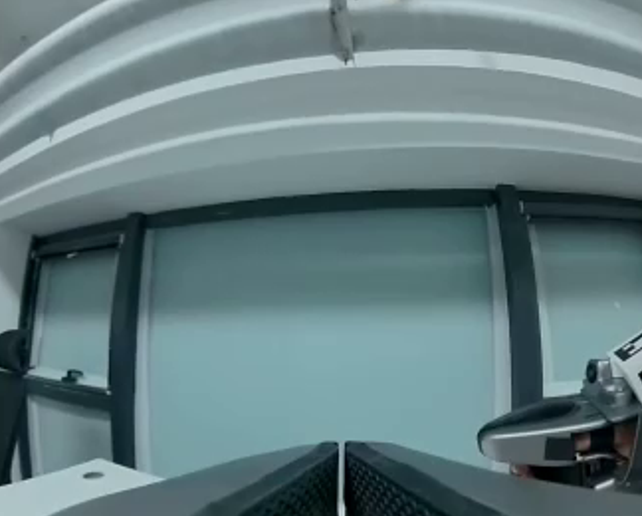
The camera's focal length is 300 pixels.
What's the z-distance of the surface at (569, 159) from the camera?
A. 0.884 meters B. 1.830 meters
A
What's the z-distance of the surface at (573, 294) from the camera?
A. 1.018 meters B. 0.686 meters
A
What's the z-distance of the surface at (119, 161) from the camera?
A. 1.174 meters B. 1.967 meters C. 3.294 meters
A
